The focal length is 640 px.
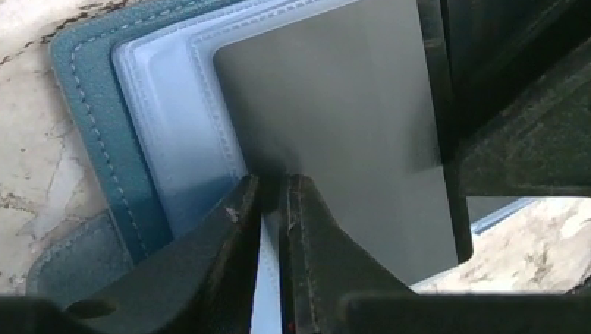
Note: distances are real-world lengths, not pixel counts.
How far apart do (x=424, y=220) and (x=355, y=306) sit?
143mm

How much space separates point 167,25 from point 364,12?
0.152 feet

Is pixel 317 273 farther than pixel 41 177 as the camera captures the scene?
No

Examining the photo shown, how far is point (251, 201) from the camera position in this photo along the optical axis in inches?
4.99

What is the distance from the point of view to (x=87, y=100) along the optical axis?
0.127m

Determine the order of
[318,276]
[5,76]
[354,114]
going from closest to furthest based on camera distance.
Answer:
[318,276] < [5,76] < [354,114]

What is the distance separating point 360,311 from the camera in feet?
0.113

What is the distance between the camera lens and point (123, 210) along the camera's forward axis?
0.139 m

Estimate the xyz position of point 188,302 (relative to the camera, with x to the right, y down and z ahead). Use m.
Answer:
(-0.013, 0.016, 0.077)

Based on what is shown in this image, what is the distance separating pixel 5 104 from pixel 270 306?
0.271ft

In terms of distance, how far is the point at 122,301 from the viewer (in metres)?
0.078

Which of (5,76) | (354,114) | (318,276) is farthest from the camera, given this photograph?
(354,114)

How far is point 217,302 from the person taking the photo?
0.083m

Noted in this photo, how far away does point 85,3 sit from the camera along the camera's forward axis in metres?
0.123

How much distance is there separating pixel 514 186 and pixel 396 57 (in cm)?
4.2

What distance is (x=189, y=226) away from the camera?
0.145m

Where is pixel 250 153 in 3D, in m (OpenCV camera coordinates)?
(-0.010, -0.003, 0.146)

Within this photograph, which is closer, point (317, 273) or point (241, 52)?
point (317, 273)

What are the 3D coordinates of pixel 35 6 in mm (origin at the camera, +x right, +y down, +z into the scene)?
(-50, -31, 119)

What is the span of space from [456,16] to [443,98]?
0.021m

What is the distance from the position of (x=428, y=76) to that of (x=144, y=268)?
95 millimetres

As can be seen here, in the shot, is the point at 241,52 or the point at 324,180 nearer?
the point at 241,52

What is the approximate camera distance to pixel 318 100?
148 mm
